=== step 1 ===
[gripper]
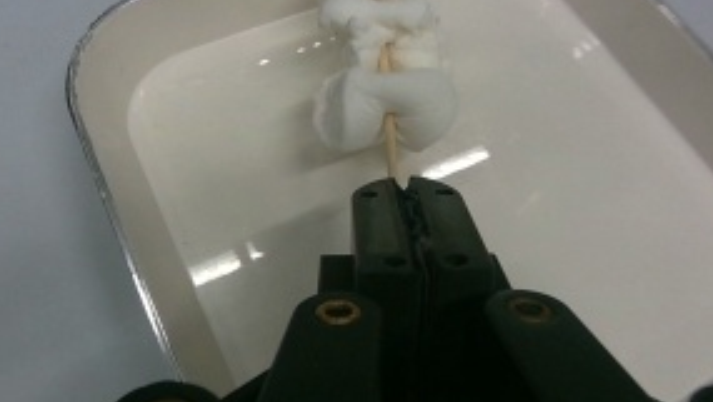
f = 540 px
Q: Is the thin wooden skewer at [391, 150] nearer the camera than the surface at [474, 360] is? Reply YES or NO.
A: NO.
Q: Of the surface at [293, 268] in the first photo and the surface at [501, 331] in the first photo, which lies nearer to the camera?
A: The surface at [501, 331] in the first photo.
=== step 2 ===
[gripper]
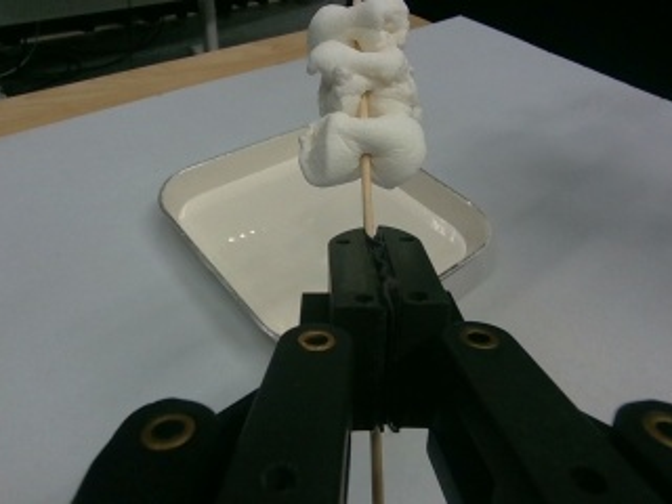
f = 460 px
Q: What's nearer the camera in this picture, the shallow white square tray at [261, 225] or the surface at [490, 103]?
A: The shallow white square tray at [261, 225].
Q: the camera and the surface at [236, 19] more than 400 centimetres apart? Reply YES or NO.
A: NO.
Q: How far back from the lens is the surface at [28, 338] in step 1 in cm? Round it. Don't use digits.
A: Eleven centimetres.
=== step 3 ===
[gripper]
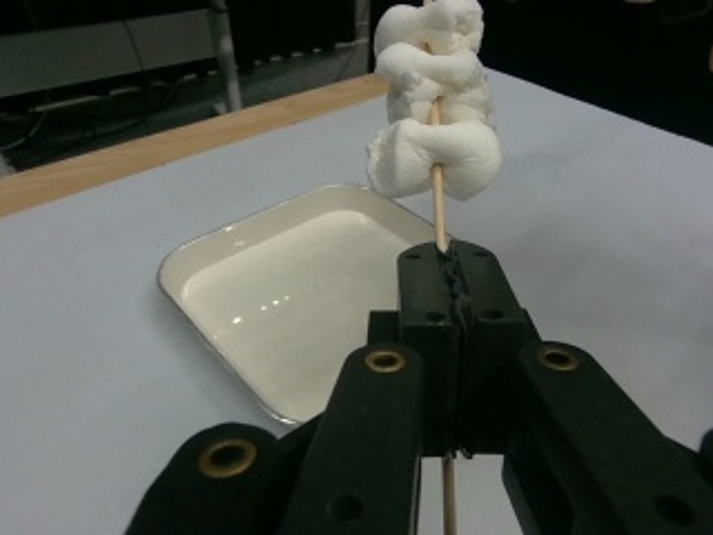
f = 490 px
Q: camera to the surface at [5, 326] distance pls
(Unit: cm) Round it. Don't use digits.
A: Twenty-six centimetres.
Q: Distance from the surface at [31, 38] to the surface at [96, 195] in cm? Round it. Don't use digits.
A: One hundred forty-two centimetres.
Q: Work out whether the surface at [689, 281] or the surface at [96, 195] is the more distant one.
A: The surface at [96, 195].
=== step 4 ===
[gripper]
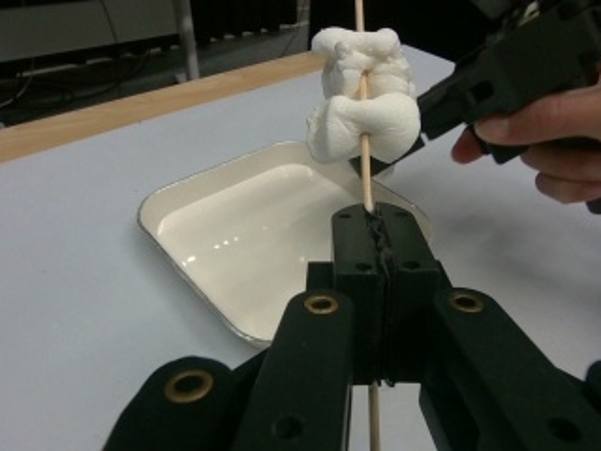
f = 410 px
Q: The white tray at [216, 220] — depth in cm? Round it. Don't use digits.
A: Twenty-nine centimetres.
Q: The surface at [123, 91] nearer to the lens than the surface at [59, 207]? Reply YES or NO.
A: NO.
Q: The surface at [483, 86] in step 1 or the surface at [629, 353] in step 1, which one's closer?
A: The surface at [629, 353] in step 1.
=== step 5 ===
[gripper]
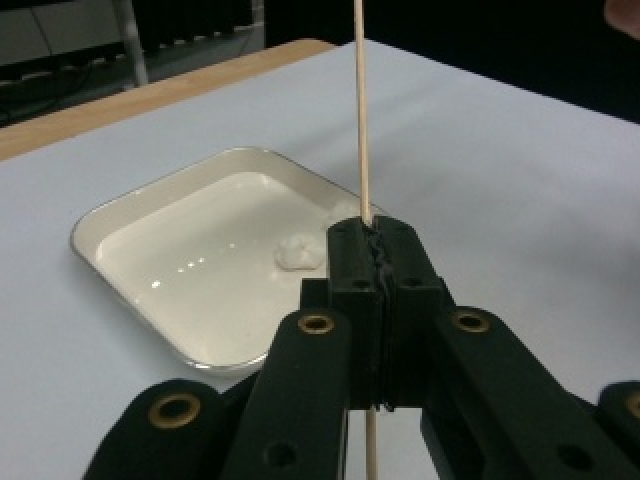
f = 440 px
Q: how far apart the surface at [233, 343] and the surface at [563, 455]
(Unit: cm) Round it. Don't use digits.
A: Nineteen centimetres.
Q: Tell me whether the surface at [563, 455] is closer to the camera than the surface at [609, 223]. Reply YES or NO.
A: YES.
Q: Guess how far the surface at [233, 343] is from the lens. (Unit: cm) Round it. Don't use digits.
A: Twenty-two centimetres.
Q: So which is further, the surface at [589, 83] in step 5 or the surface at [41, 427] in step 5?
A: The surface at [589, 83] in step 5.
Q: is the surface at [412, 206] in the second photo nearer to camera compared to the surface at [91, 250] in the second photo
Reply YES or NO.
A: NO.
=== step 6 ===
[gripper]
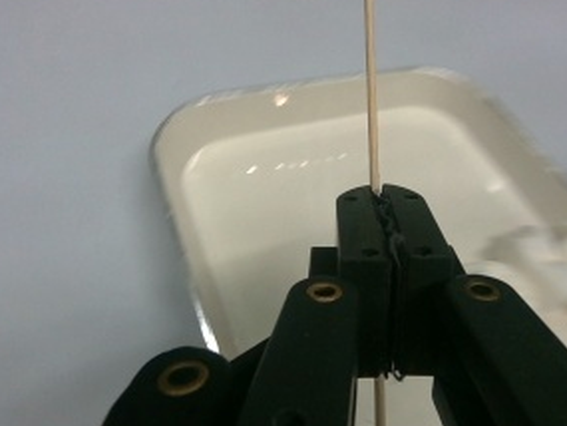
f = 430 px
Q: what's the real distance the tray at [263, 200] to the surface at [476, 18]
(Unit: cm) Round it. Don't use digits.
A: Twenty-one centimetres.
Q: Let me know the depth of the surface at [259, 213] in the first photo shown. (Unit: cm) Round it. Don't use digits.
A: Thirteen centimetres.
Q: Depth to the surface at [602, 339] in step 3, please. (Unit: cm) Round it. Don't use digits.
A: Twenty-five centimetres.
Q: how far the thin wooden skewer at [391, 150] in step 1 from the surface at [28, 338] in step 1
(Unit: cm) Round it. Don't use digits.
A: Nine centimetres.
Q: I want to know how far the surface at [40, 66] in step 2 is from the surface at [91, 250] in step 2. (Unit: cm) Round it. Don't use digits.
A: One hundred eighty-five centimetres.
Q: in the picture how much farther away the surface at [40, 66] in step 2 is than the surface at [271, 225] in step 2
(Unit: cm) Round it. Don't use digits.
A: One hundred thirty-nine centimetres.
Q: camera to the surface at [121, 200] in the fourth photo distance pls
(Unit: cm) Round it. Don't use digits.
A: Thirty centimetres.
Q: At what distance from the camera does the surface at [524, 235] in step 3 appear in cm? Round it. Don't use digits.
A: Thirty-three centimetres.
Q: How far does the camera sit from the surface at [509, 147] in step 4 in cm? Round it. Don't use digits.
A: Twenty-one centimetres.
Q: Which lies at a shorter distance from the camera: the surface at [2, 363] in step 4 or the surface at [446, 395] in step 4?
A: The surface at [446, 395] in step 4.
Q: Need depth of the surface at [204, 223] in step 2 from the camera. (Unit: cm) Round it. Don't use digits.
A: Twenty-seven centimetres.
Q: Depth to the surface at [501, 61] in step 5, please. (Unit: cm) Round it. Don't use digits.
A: Eighty-five centimetres.
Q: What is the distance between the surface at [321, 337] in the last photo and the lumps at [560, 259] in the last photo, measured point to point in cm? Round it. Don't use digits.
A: Twelve centimetres.
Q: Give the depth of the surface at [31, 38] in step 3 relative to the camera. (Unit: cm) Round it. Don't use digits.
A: One hundred forty-three centimetres.
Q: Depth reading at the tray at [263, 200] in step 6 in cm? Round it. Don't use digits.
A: Seventeen centimetres.
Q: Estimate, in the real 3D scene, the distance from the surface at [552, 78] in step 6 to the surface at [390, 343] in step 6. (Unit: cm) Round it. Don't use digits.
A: Twenty-four centimetres.
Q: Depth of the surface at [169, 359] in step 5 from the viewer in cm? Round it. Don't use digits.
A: Twenty-one centimetres.
